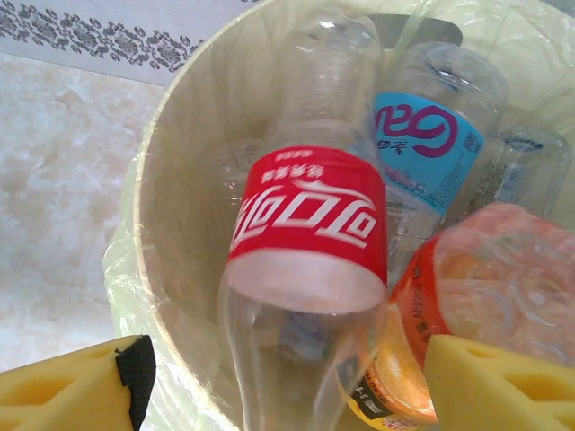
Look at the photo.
Looking at a see-through print of this image from behind, is the blue-labelled bottle @ x=428, y=144 to the left or right of the red label @ x=310, y=220?
left
Would lifting the blue-labelled bottle @ x=428, y=144 straight up in the picture leave it on the left side of the image?
no
Starting a slow downward pan at the top of the picture, which would a viewer see before the other: the red label @ x=310, y=220 or the blue-labelled bottle @ x=428, y=144?
the blue-labelled bottle
